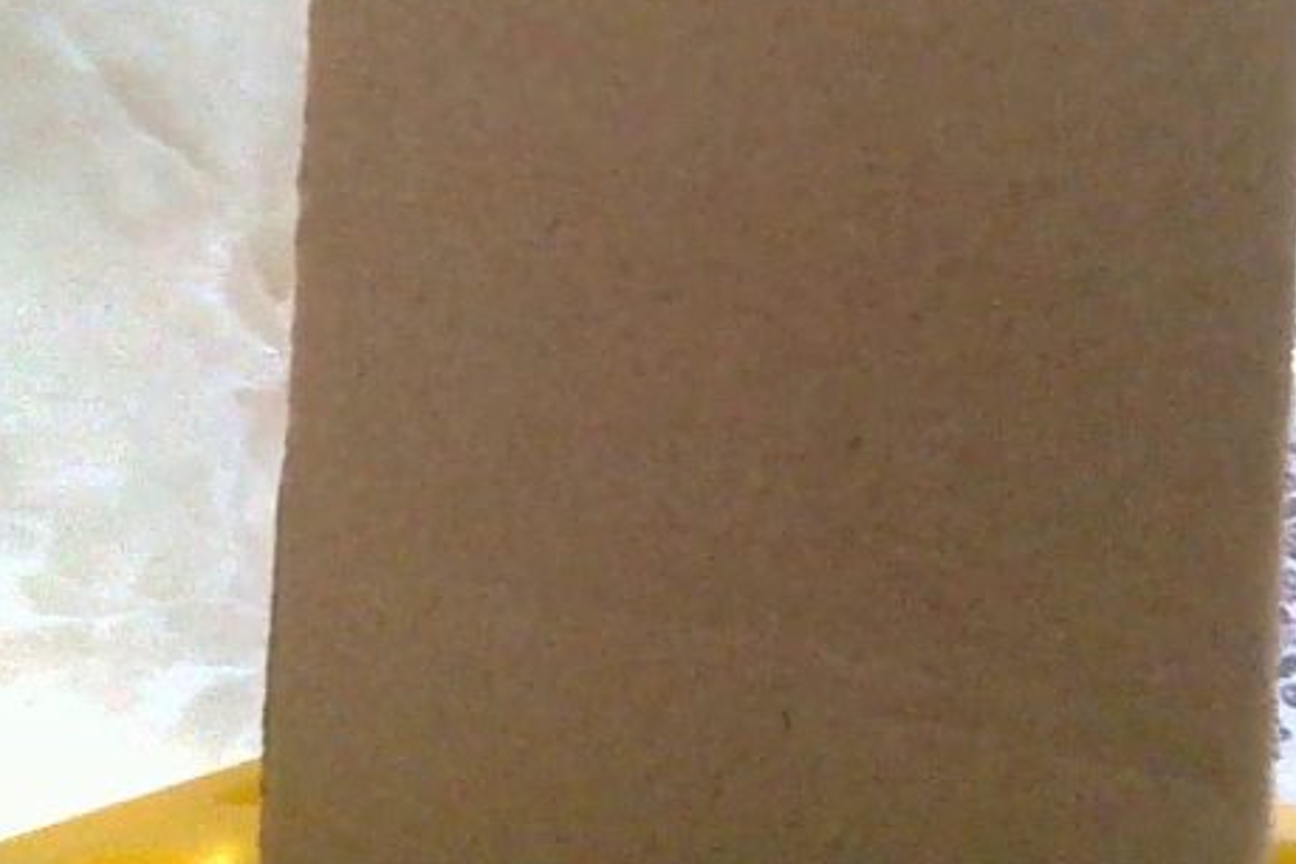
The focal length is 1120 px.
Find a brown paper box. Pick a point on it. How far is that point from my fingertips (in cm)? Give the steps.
Where the fingertips would meet: pixel (682, 787), depth ≈ 9.4 cm
Brown paper box: pixel (777, 628), depth ≈ 5.6 cm
Forward = object depth − fingertip depth = 5.6 − 9.4 = -3.8 cm
Right of the fingertips ≈ 0.4 cm
Down from the fingertips ≈ -2.2 cm
Straight-line distance = √(forward² + right² + down²) = √((-3.8)² + 0.4² + (-2.2)²) = 4.4 cm
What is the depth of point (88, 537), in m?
0.17
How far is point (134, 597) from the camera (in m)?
0.19
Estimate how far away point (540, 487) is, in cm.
5.8
